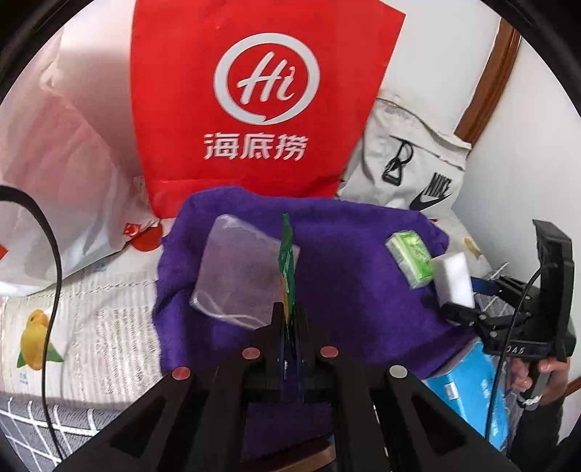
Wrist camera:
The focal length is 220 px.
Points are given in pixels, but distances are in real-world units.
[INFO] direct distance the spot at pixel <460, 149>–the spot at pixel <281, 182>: 14.6 inches.
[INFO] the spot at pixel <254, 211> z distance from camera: 8.8 inches.
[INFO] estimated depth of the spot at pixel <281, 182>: 9.0 inches.
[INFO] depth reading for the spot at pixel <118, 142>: 8.7 inches.
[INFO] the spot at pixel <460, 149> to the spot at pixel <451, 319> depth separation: 4.0 inches.
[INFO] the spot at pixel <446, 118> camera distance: 15.2 inches.
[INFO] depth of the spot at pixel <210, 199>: 8.1 inches.
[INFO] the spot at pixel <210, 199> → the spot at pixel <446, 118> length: 23.5 inches.
